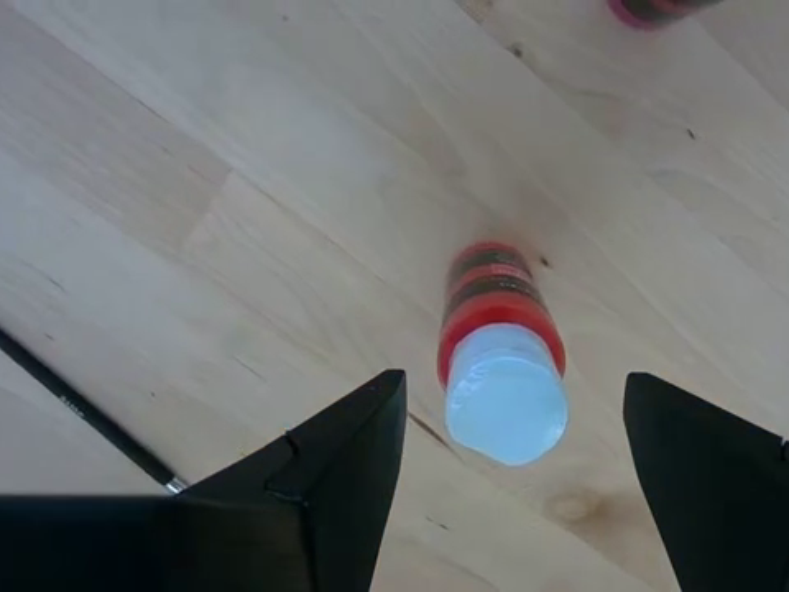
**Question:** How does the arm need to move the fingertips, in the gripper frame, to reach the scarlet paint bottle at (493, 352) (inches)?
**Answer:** 0.1 inches to the left, 0.2 inches up, 0.4 inches forward

